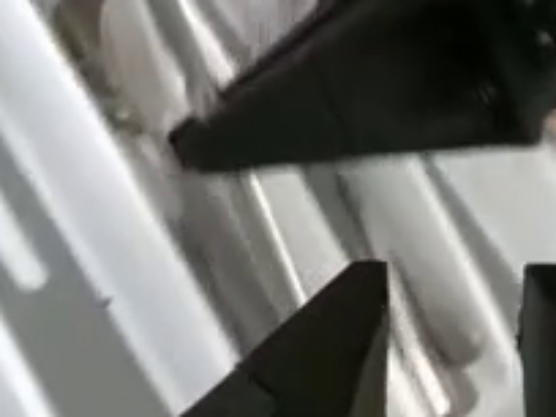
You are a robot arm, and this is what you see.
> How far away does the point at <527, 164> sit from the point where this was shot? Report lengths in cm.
Roughly 40.4 cm.
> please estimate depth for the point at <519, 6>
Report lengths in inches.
Roughly 7.5 in.
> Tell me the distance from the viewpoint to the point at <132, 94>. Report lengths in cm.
Roughly 32.8 cm.
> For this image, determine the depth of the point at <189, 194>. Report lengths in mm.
Roughly 331 mm.
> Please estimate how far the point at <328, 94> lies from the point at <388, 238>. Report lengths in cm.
Roughly 17.3 cm.
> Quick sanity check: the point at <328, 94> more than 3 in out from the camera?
Yes.
